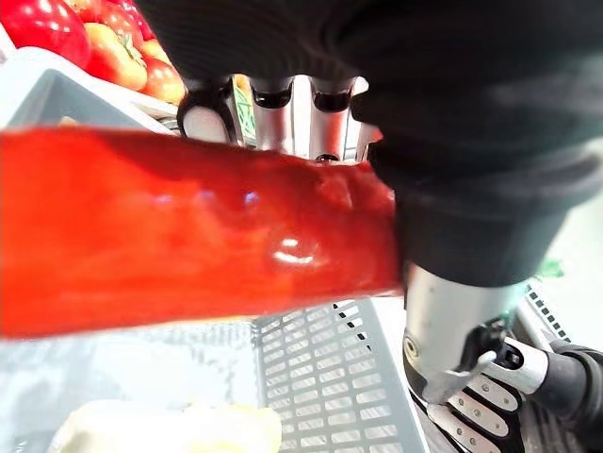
1. Which sits in front relative to the camera, the spot at pixel (x=217, y=387) or the spot at pixel (x=407, y=161)?
The spot at pixel (x=407, y=161).
2. Could you tell me how far apart the spot at pixel (x=279, y=189) and the carrot at pixel (x=188, y=227) really are? (Unit: millimetres)
27 mm.
3. Not the pixel distance, the real one: how far is the spot at pixel (x=264, y=245) from the spot at pixel (x=362, y=437)? (Unit: millimetres)
232 mm.
4. From the camera, how far is the carrot at pixel (x=188, y=227)? (Unit: millimetres)
77 mm.
5. Checking: how far is the spot at pixel (x=362, y=437) from my camera right now? (Unit: millimetres)
235 mm.
